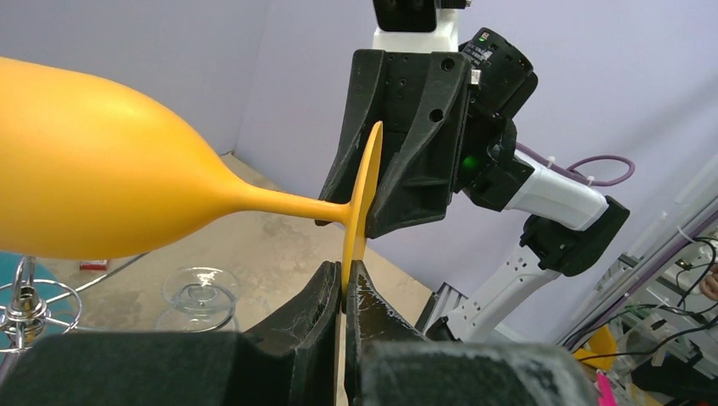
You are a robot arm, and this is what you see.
> Which is more close to camera, pixel (436, 179) or pixel (676, 72)?
pixel (436, 179)
> Would you say pixel (556, 160) or pixel (231, 77) is farther from the camera?
pixel (231, 77)
> How far do you reckon pixel (53, 118) is from pixel (151, 238)?
about 1.9 inches
> Is pixel (53, 118) less than 9 inches out from the lens? Write 1 for yes and 0 for no.
1
> Judging from the image, how far is pixel (231, 77) from pixel (676, 72)?
about 37.2 inches
> Please determine whether pixel (151, 238) is closer to the camera than pixel (645, 226). Write 1 for yes and 0 for no.
1
